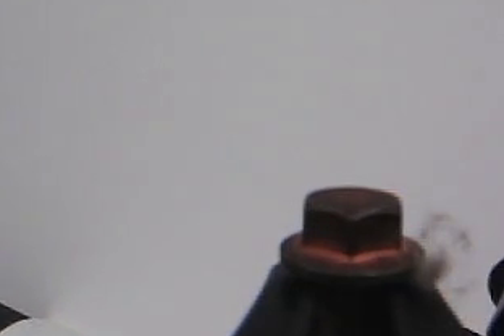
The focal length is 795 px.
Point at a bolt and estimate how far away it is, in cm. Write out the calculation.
Location: (351, 232)
Opposite edges: (303, 221), (403, 221)
Apparent size = 403 − 303 = 100 px
Physical size ≈ 1.4 cm
Depth = focal length × physical size / apparent size = 795 × 1.4 / 100 = 11.1 cm
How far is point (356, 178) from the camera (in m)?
0.71
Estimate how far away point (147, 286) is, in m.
0.80
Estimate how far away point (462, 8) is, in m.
0.66
